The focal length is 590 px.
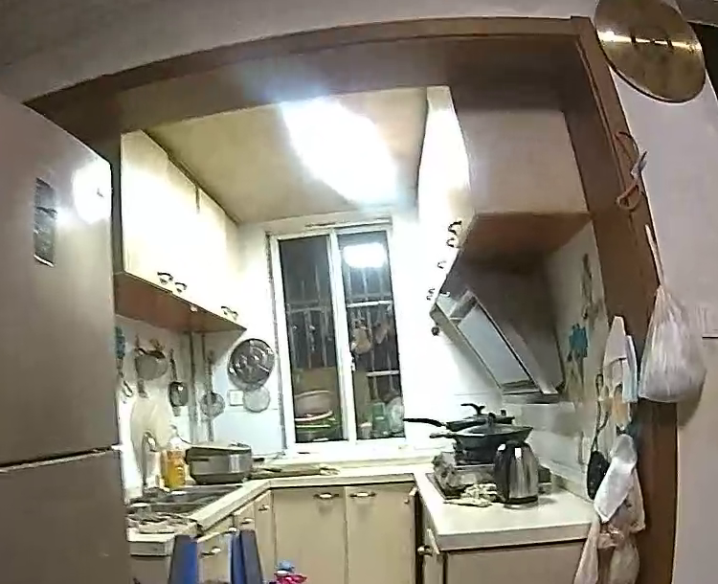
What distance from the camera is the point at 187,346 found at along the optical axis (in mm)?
3418

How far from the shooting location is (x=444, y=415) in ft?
11.33

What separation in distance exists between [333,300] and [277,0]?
2.34 metres

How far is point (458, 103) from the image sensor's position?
1.75 meters

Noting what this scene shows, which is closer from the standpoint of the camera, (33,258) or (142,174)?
(33,258)

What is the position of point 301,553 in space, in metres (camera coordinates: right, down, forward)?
(-0.275, 1.386, 2.906)

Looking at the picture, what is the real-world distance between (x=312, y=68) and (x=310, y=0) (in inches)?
8.09

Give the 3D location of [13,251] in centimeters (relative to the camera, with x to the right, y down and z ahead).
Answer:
(-61.3, -9.7, 93.5)

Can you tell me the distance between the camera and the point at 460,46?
1.53 m

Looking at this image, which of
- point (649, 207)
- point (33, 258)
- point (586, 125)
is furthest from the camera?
point (586, 125)

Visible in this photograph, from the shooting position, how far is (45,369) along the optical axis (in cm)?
98.2

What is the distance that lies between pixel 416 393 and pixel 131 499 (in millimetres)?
1833

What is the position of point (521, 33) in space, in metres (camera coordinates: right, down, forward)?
(0.475, -0.718, 1.472)

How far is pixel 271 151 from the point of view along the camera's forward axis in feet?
9.04

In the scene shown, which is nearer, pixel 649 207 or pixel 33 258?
pixel 33 258

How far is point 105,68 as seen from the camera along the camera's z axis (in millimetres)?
1532

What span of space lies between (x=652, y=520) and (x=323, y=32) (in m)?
1.50

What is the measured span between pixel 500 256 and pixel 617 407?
89.1 centimetres

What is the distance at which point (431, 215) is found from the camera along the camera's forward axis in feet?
9.31

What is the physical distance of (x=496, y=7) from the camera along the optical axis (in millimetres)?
1495

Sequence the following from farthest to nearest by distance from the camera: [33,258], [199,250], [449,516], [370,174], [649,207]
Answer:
1. [370,174]
2. [199,250]
3. [449,516]
4. [649,207]
5. [33,258]

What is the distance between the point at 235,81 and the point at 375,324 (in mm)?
2264
